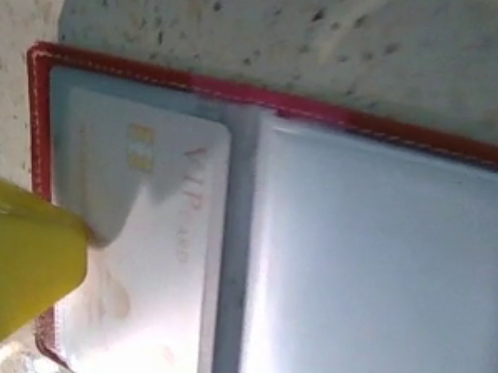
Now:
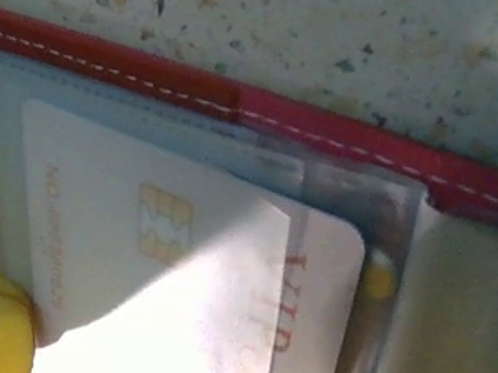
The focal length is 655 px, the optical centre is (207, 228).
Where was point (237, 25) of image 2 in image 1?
[197, 46]
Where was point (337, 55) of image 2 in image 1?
[243, 57]
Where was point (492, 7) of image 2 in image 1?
[303, 28]
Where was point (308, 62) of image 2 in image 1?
[231, 62]
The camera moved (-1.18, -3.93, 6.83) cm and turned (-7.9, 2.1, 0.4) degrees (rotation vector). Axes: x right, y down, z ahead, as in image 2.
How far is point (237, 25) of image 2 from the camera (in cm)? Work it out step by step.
In image 1: (197, 46)
Lens distortion: small
Corrected for the turn = (197, 46) rotated by (7.9, -2.1, -0.4) degrees = (170, -56)
Shift in y = -56 - 25 = -81 px
Pixels from centre = -56 - 228 = -284 px
Depth = (focal length * move down - pixels from centre * move ahead) / shift = (655 * (-3.93) - (-284) * 6.83) / (-81) = (-2574.15 - (-1939.72)) / (-81) = -634.43 / (-81) = 7.8 cm
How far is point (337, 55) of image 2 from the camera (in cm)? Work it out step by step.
In image 1: (243, 57)
Lens distortion: small
Corrected for the turn = (243, 57) rotated by (7.9, -2.1, -0.4) degrees = (218, -44)
Shift in x = 218 - 337 = -119 px
Pixels from centre = 218 - 207 = 11 px
Depth = (focal length * move right - pixels from centre * move ahead) / shift = (655 * (-1.18) - 11 * 6.83) / (-119) = (-772.9 - 75.13) / (-119) = -848.03 / (-119) = 7.1 cm
